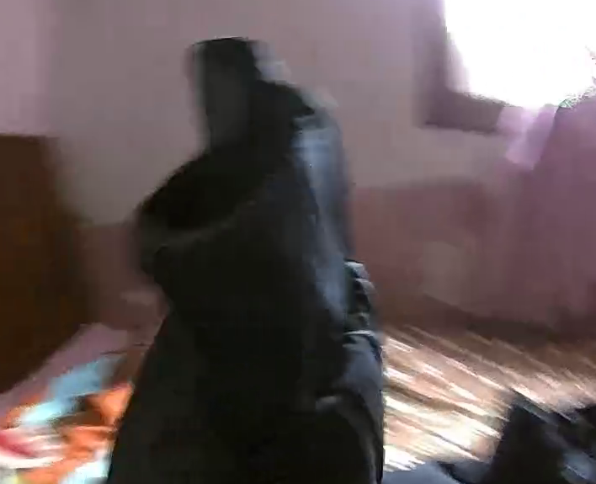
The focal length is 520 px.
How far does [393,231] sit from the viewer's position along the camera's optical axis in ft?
3.67

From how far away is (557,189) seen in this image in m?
0.97

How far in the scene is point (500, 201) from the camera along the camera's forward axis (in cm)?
106.5

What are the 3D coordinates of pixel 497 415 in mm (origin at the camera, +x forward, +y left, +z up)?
(504, -215, -181)

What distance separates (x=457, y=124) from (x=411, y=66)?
161 millimetres

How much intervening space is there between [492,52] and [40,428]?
1086mm

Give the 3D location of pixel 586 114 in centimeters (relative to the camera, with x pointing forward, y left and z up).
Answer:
(94.4, -58.8, 29.5)

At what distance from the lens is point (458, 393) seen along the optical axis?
1.858ft

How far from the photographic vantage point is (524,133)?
103.2 centimetres

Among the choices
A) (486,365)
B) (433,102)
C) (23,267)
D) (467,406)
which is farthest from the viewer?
(433,102)

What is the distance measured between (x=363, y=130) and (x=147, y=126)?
0.49 metres

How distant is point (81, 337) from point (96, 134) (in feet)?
1.72

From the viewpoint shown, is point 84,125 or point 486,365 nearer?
point 486,365

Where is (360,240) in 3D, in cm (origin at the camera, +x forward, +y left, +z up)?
(113.4, -13.7, 0.5)

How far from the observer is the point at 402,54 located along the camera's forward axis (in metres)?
1.05

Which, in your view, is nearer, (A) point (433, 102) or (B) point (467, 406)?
(B) point (467, 406)

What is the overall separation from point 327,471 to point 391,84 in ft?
3.55

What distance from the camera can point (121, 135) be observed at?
117.4cm

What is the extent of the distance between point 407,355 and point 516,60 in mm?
730

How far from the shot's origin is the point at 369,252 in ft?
3.71

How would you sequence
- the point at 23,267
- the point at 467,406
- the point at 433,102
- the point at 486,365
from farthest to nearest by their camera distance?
the point at 433,102
the point at 23,267
the point at 486,365
the point at 467,406

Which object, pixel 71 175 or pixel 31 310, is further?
pixel 71 175

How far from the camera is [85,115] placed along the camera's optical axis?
1174 mm
